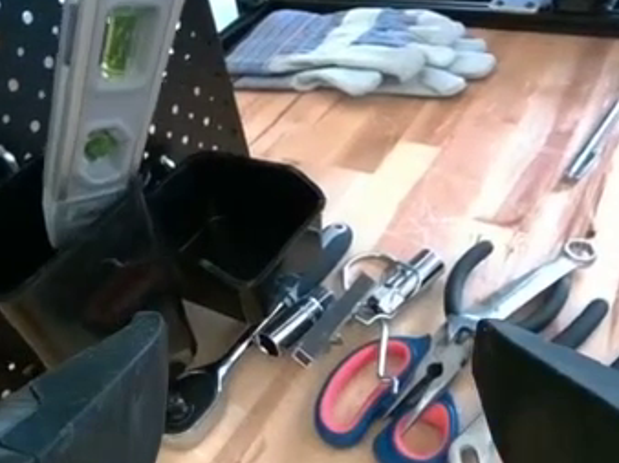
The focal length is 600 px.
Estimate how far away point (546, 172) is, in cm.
45.5
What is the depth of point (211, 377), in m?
0.356
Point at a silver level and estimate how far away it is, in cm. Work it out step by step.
Location: (105, 90)
Edge pixels: (57, 66), (162, 81)
Size in the image = sqrt((162 - 57)^2 + (81 - 66)^2) = 106 px
Physical size ≈ 4.5 cm
Depth = focal length * physical size / size in the image = 600 * 4.5 / 106 = 25.5 cm
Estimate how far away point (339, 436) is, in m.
0.320
